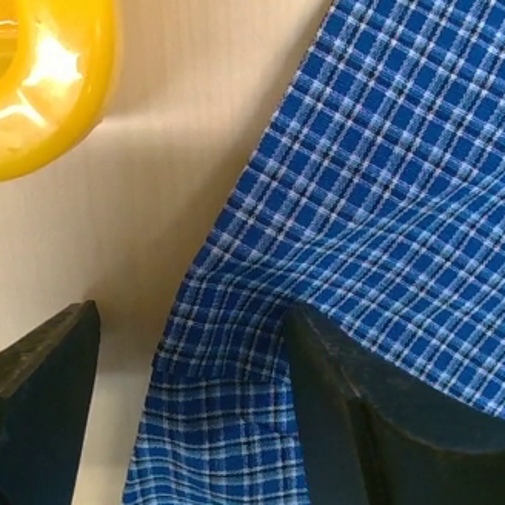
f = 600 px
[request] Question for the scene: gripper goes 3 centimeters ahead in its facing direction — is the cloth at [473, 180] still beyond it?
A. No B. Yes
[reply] A.
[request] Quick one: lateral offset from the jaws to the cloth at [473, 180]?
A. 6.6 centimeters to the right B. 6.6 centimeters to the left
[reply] A.
